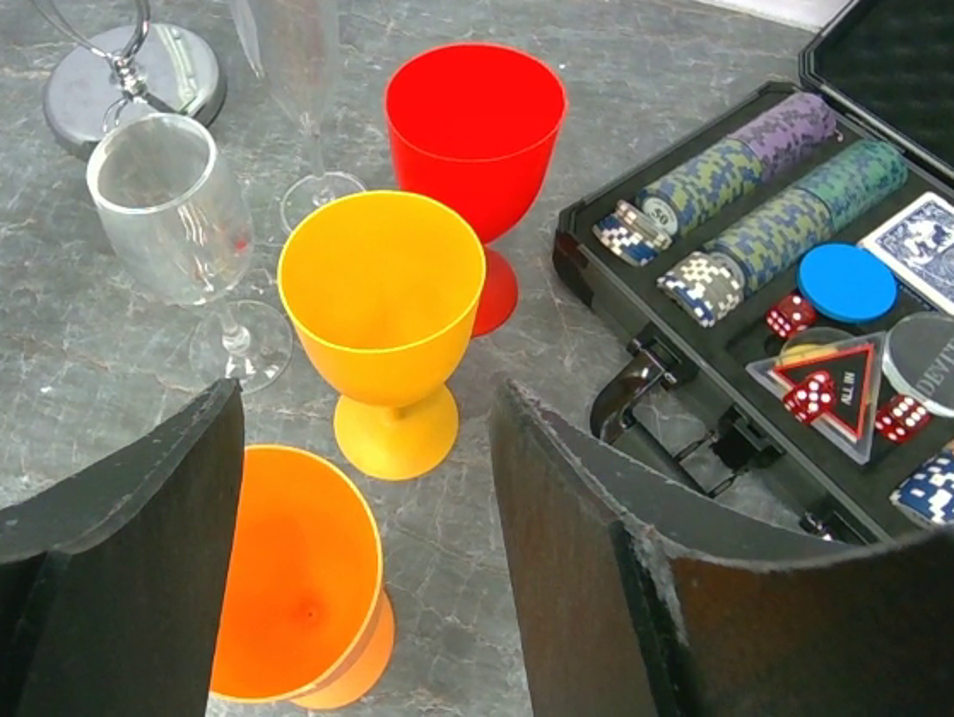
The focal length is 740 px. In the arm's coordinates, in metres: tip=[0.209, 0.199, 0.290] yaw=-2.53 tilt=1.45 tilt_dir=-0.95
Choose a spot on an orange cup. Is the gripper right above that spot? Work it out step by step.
Orange cup: at (305, 635)
Spot straight below the gripper: (412, 625)
Offset right in the picture ~ -0.046 m
Offset up in the picture ~ -0.014 m
Picture right, in the arm's axes = (cos(yaw), sin(yaw)) = (cos(-2.53), sin(-2.53)) = (-0.819, -0.574)
Picture up, in the arm's axes = (-sin(yaw), cos(yaw)) = (0.574, -0.819)
Move = offset right * picture right + offset up * picture up = -0.046 * (-0.819, -0.574) + (-0.014) * (0.574, -0.819) = (0.030, 0.038) m
Goal = tip + move = (0.209, 0.199) + (0.030, 0.038) = (0.239, 0.237) m
Length of the move = sqrt(0.030**2 + 0.038**2) = 0.048 m
Lined up (within 0.02 m)? 0.048 >= 0.02, so no
